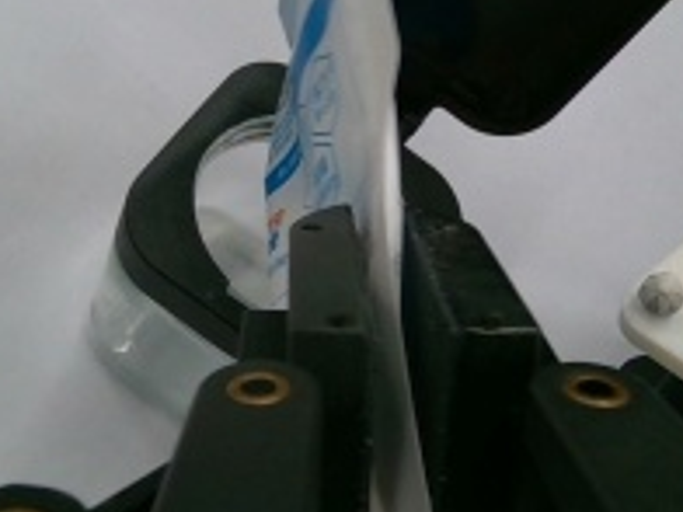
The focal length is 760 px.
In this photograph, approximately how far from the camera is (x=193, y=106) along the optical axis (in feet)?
0.93

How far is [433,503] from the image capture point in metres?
0.09

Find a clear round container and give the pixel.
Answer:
[148,322]

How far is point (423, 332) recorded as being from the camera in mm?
90

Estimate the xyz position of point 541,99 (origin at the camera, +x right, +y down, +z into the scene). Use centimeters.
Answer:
(5.0, -4.0, 19.4)

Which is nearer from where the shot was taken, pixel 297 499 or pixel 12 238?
pixel 297 499

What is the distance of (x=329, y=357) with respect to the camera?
0.08m

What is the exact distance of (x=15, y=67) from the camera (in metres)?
0.26

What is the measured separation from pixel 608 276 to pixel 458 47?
0.572 ft

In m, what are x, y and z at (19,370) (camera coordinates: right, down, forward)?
(-0.095, 0.034, 0.217)

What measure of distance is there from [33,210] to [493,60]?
150 mm

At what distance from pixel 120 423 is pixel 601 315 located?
20.2cm

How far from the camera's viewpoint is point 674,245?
35.9 cm

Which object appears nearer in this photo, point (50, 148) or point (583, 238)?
point (50, 148)

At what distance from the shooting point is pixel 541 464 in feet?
0.23

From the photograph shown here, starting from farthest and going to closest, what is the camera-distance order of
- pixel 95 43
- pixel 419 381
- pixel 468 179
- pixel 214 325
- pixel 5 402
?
pixel 468 179 > pixel 95 43 > pixel 5 402 > pixel 214 325 > pixel 419 381

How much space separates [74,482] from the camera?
21.1 cm

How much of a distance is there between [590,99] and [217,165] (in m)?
0.25
